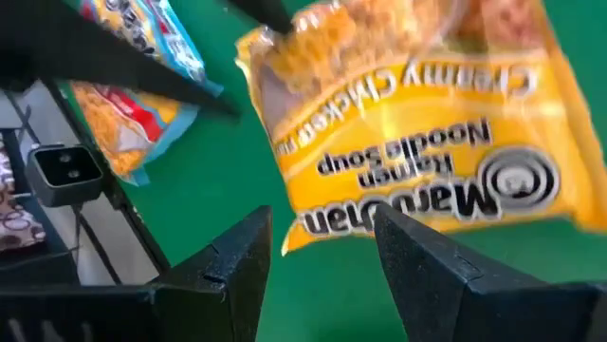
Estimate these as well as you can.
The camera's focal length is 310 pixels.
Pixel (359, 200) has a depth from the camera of 5 inches.
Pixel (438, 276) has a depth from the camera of 3 inches.
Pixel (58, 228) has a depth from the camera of 85 inches.
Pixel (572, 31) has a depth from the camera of 5 inches.
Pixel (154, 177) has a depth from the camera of 10 inches.
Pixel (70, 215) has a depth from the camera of 86 inches.
